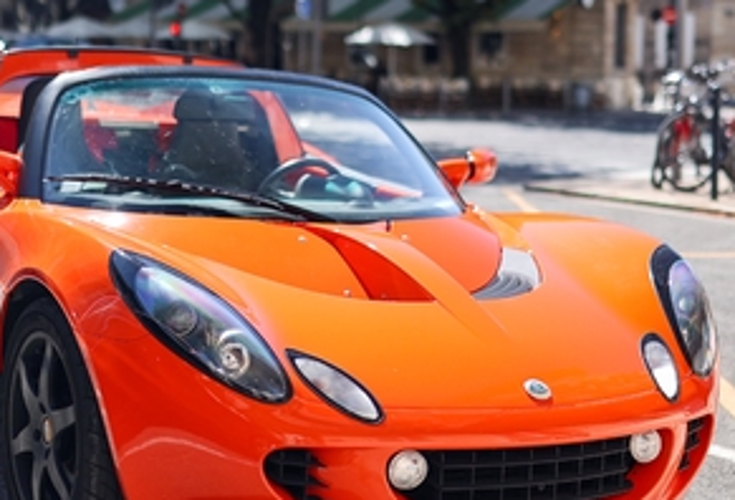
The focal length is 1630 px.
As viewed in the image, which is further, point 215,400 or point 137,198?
point 137,198

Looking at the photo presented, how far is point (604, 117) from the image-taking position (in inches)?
1558

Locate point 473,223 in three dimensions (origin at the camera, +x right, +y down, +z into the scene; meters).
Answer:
(0.31, -0.08, 4.83)

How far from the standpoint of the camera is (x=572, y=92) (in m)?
49.8

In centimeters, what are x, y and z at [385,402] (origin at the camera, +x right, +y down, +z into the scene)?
(4, 34, 364)

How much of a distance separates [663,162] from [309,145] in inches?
457

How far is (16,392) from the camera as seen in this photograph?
431 centimetres

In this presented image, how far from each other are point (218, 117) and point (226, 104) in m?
0.08

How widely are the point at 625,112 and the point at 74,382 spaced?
4227 cm

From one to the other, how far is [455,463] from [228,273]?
2.47ft

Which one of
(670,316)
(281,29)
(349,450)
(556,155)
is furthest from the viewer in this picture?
(281,29)

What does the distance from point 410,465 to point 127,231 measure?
1.10 meters

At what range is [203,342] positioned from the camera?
372cm

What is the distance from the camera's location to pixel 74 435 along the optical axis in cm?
403

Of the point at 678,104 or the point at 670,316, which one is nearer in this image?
the point at 670,316

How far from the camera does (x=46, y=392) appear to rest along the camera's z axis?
163 inches

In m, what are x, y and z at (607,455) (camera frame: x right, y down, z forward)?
(0.57, 0.49, 3.87)

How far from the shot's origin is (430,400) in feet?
12.0

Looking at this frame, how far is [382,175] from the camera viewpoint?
511 centimetres

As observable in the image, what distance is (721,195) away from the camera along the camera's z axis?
619 inches

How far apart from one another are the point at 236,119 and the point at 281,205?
1.95 feet

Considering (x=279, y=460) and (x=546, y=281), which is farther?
(x=546, y=281)

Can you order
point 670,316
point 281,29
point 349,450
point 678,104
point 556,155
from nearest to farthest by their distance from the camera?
point 349,450 < point 670,316 < point 678,104 < point 556,155 < point 281,29
